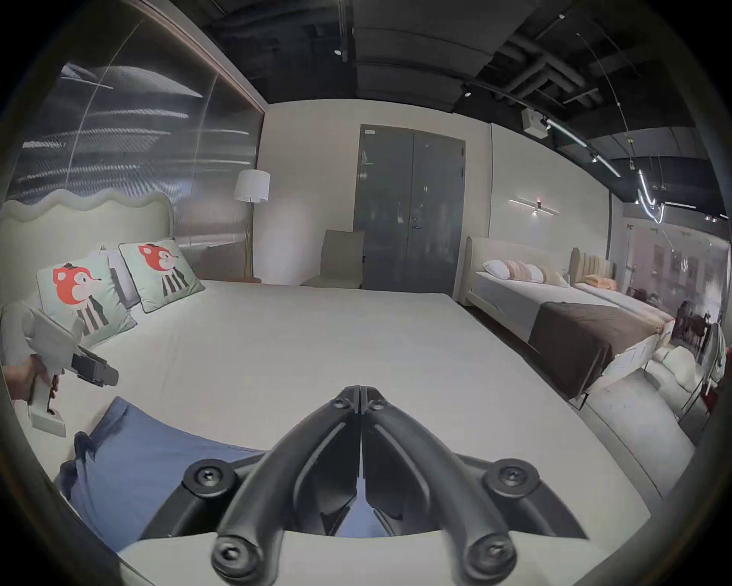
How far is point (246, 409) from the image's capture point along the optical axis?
1.103ft

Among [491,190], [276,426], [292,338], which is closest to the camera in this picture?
[276,426]

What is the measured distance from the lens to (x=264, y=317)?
2.506 ft

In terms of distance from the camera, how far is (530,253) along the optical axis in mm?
2554

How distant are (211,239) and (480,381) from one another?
2.402m

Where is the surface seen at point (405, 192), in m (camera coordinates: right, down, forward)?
(0.511, -1.306, 2.560)

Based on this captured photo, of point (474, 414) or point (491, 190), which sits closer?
point (474, 414)

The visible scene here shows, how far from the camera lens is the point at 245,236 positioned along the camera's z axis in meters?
2.448

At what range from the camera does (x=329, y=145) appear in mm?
2356

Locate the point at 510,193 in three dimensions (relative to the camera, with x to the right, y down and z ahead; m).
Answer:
(2.121, -1.479, 2.508)

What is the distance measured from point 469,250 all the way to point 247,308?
267.9cm

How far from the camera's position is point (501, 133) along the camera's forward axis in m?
2.250

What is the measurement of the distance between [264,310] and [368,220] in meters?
2.123

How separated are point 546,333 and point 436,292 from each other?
178.8 cm

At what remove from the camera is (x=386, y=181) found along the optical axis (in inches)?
98.96

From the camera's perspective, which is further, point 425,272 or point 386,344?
point 425,272

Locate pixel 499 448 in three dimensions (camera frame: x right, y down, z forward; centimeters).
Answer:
(23.7, 27.4, 27.2)

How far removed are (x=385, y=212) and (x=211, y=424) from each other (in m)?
2.720

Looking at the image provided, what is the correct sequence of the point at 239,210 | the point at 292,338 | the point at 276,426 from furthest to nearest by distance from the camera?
the point at 239,210
the point at 292,338
the point at 276,426

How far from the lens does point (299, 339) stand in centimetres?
63.4

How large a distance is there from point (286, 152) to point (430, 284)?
2678mm

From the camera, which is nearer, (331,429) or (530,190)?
(331,429)

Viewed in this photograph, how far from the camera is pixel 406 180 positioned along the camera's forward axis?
8.252ft
